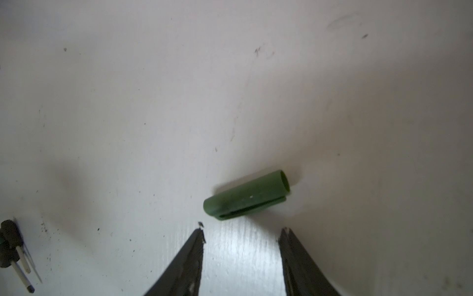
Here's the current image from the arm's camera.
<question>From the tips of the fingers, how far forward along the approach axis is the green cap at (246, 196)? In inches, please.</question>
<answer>0.5 inches</answer>
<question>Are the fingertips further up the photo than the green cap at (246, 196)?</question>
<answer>no</answer>
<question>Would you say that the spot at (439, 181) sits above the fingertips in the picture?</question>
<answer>yes</answer>
